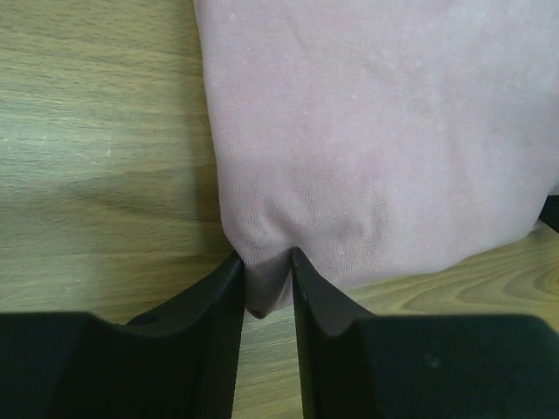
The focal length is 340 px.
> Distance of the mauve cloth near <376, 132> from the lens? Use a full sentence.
Judging by eye, the mauve cloth near <376, 132> is 170 millimetres from the camera.
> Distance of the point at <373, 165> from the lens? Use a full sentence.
Judging by eye, the point at <373, 165> is 170 millimetres from the camera.
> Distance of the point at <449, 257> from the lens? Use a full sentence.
Judging by eye, the point at <449, 257> is 196 millimetres from the camera.
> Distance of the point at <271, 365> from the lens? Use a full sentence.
Judging by eye, the point at <271, 365> is 163 millimetres from the camera.
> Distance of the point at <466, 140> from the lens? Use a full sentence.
Judging by eye, the point at <466, 140> is 196 millimetres from the camera.
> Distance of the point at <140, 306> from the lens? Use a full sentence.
Judging by eye, the point at <140, 306> is 136 millimetres from the camera.
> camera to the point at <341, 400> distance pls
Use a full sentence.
Measured from the camera, the point at <341, 400> is 46 millimetres away.
